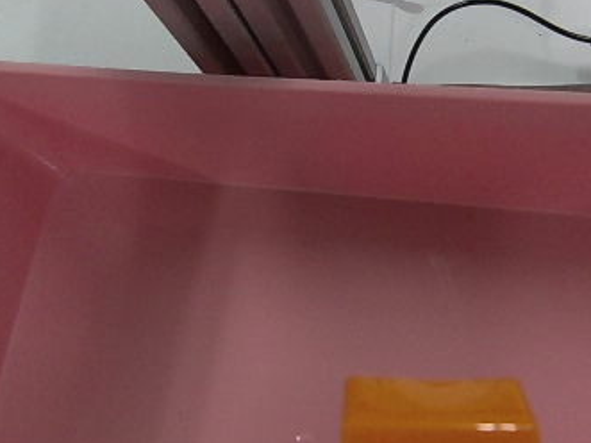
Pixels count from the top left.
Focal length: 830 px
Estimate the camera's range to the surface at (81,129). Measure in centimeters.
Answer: 37.1cm
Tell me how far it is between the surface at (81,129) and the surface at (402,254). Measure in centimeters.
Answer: 15.2cm
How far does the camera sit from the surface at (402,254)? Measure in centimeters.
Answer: 36.4cm
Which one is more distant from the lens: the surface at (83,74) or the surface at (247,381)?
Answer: the surface at (247,381)
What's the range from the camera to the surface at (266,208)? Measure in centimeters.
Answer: 38.9cm
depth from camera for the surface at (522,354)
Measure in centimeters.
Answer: 33.7cm
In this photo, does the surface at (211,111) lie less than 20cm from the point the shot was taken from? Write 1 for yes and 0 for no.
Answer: 0
